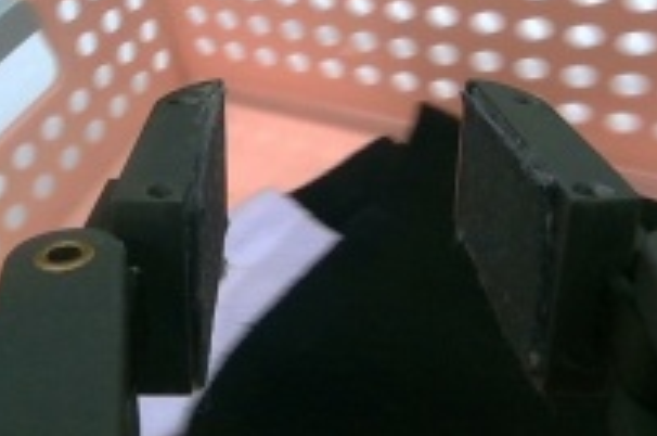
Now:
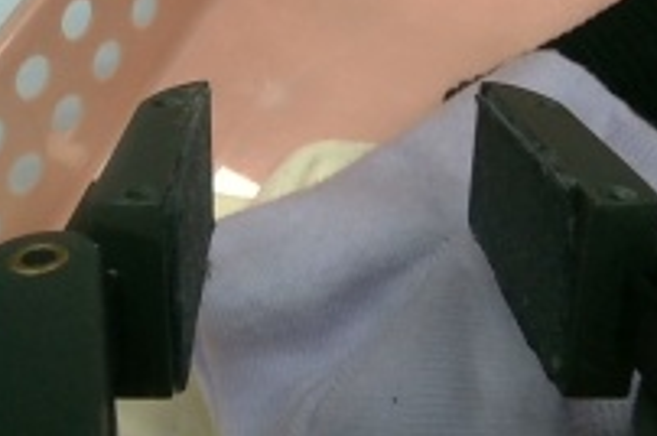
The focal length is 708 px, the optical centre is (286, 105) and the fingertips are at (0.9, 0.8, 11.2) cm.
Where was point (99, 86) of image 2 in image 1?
[9, 233]
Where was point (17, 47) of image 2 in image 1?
out of view
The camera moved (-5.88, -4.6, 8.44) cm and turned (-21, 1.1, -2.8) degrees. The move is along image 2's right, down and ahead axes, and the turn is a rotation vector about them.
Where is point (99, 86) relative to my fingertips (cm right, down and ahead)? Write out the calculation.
In image 1: (9, 233)
Lens distortion: small
Without the rotation = (9, 233) rotated by (21, -1.1, 2.8) degrees = (-8, -44)
Disparity in y = -44 - 86 = -130 px
Pixels from centre = -44 - 105 = -149 px
Depth = (focal length * move down - pixels from centre * move ahead) / disparity = (708 * (-4.6) - (-149) * 8.44) / (-130) = (-3256.8 - (-1257.56)) / (-130) = -1999.24 / (-130) = 15.4 cm
Right of the camera = (x - centre x) * depth / focal length = (99 - 286) * 15.4 / 708 = -4.1 cm
Down from the camera = (y - centre y) * depth / focal length = (86 - 105) * 15.4 / 708 = -0.4 cm
Offset = (right, down, depth) - fingertips = (-4.1, -0.4, 15.4) - (0.9, 0.8, 11.2) = (-5.0, -1.2, 4.2) cm
Would the fingertips close on that exact spot? no
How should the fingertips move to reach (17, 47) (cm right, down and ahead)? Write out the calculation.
In image 1: out of view, so can't triangulate
Estimated depth ~ 13.1 cm
Right of the camera = (x - centre x) * depth / focal length = (17 - 286) * 13.1 / 708 = -5.0 cm
Down from the camera = (y - centre y) * depth / focal length = (47 - 105) * 13.1 / 708 = -1.1 cm
Offset = (right, down, depth) - fingertips = (-5.0, -1.1, 13.1) - (0.9, 0.8, 11.2) = (-5.9, -1.9, 1.9) cm
Would the fingertips close on that exact spot? no
